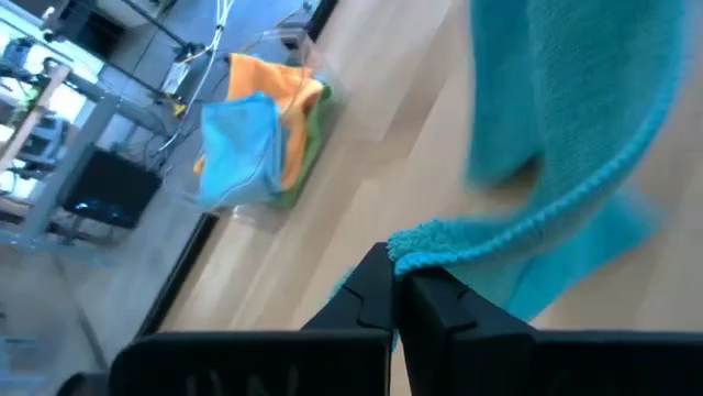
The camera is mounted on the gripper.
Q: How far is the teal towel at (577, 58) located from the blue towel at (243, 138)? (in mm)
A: 414
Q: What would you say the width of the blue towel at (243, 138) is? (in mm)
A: 106
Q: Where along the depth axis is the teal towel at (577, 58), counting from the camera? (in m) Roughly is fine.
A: 0.13
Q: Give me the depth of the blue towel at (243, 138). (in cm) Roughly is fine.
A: 47
